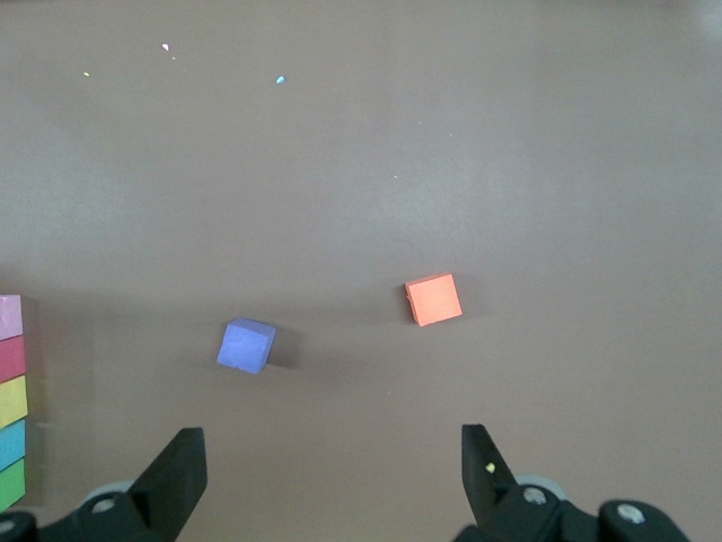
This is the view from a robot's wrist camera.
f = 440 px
Prompt: I want to know how far the spot at (x=97, y=296) is from the camera.
Response: 66.9 cm.

Prompt: What's the distance to the spot at (x=119, y=72) from the camera position?
Response: Close to 64.3 cm.

Prompt: Distance from the spot at (x=73, y=385) to the spot at (x=373, y=340)?
Response: My estimate is 47.7 cm.

Prompt: What depth does the camera see the spot at (x=172, y=81) at?
Response: Depth: 64.3 cm.

